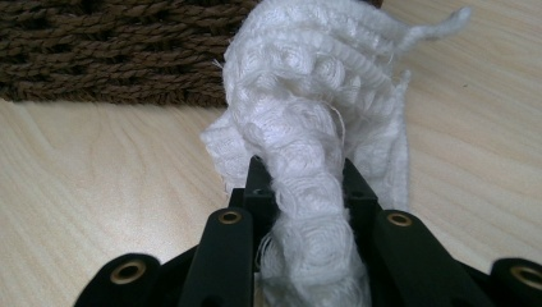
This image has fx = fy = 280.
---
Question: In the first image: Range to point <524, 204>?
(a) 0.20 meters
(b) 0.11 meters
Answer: b

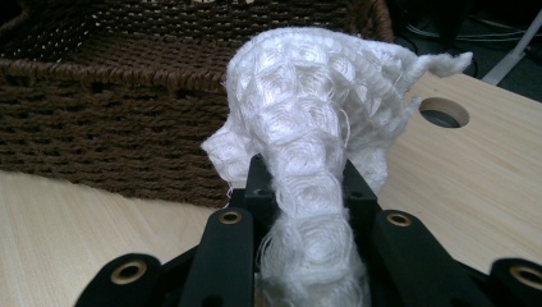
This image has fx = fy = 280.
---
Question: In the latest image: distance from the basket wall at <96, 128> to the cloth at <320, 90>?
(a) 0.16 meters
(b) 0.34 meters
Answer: a

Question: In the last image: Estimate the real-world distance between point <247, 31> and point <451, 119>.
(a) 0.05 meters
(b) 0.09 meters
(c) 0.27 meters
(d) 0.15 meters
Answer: c

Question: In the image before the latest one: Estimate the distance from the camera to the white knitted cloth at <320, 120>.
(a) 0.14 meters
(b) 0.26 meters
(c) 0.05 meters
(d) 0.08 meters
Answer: d

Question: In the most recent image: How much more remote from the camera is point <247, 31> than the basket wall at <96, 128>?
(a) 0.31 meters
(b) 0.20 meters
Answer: b

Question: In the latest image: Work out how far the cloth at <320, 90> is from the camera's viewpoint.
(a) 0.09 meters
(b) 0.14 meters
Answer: a

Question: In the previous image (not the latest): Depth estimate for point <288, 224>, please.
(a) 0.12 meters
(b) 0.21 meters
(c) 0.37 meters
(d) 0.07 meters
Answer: d

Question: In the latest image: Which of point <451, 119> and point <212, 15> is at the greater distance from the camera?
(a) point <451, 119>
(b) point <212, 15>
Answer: b

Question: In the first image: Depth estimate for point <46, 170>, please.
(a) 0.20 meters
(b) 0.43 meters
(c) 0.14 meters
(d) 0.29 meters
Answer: c

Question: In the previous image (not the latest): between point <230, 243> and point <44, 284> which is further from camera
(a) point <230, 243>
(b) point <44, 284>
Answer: b

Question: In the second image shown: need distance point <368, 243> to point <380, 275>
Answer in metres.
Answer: 0.01 meters

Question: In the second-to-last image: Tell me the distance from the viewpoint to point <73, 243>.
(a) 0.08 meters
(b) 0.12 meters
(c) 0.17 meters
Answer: b

